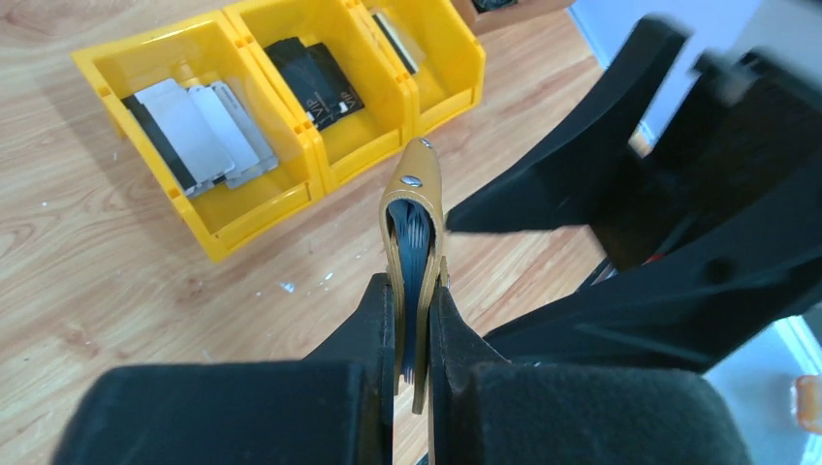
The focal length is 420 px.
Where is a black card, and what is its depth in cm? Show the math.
Pixel: (314, 81)
Opposite edges: (289, 38), (342, 118)
Span in pixels = √((342 - 289)² + (118 - 38)²) = 96 px
Physical span ≈ 10.0 cm
Depth = focal length × physical span / span in pixels = 420 × 10.0 / 96 = 43.8 cm
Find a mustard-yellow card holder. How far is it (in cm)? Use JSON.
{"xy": [417, 185], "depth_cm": 12.0}
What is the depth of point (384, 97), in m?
0.443
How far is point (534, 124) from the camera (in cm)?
60.4
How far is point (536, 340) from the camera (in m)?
0.143
